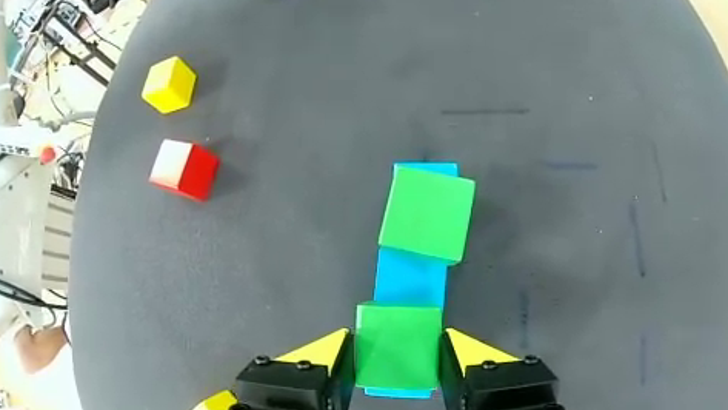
I'm wondering whether the green cube at (427, 211) is less wide than 4 cm.
A: No
B: Yes
-> B: Yes
Using depth, how far is the yellow cube at (171, 80) from the red cube at (185, 168)?
A: 12.8 cm
B: 5.4 cm
C: 3.5 cm
D: 8.3 cm
-> D: 8.3 cm
